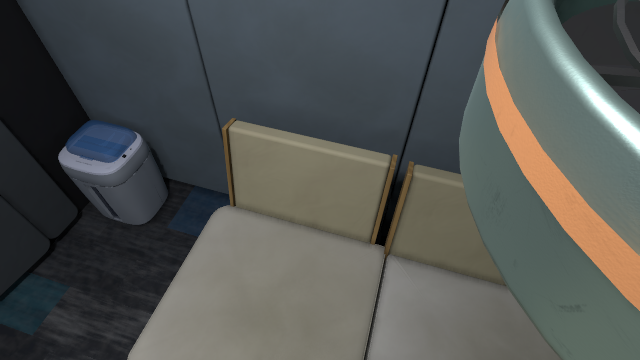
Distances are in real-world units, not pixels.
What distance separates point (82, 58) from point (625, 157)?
197.7 centimetres

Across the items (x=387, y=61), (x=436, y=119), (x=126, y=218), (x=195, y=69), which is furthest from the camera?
(x=126, y=218)

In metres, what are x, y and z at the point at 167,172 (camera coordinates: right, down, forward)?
(-0.910, -0.045, 2.132)

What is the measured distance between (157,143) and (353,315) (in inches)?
53.90

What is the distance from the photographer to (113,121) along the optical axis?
190.1 cm

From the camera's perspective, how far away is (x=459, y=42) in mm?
1066

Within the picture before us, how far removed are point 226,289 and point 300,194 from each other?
46.5 cm

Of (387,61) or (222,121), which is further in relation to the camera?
(222,121)

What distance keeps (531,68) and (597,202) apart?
41 mm

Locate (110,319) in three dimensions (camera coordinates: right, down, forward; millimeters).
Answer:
(-977, 651, 1666)

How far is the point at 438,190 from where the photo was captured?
1.252 meters

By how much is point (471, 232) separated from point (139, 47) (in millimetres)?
1492

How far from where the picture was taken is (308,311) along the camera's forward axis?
4.336ft

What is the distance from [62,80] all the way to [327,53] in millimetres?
1379

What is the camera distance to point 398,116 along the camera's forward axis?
1.332 metres

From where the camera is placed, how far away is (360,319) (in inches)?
51.48

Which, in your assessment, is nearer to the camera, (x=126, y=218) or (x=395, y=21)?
(x=395, y=21)

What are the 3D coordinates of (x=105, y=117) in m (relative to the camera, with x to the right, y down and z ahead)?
(-1.138, -0.331, 1.895)

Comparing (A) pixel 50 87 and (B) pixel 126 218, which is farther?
(B) pixel 126 218

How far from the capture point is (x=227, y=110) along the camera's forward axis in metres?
1.579

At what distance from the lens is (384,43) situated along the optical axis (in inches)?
44.74

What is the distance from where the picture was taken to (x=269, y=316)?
1.309 m

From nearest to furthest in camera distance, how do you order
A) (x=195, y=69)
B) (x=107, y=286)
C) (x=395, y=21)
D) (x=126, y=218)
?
(x=395, y=21) → (x=195, y=69) → (x=107, y=286) → (x=126, y=218)
